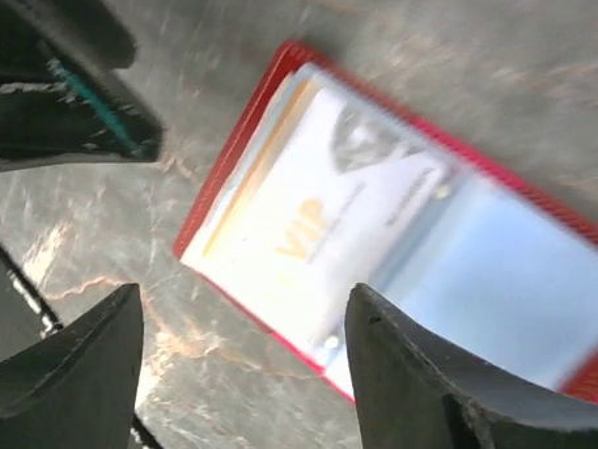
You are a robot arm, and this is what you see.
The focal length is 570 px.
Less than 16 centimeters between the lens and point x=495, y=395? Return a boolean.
True
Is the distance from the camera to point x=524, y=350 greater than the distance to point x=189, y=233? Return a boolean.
False
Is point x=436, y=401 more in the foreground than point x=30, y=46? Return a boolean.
True
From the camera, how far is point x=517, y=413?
Point x=517, y=413 sits 7.0 centimeters from the camera.
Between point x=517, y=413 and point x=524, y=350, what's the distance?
The distance separating point x=517, y=413 and point x=524, y=350 is roughly 13.1 centimeters.
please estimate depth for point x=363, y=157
Looking through the camera, point x=363, y=157 is about 20.6 centimeters away.
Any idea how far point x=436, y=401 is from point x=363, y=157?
Taking depth into account, point x=436, y=401 and point x=363, y=157 are 13.5 centimeters apart.
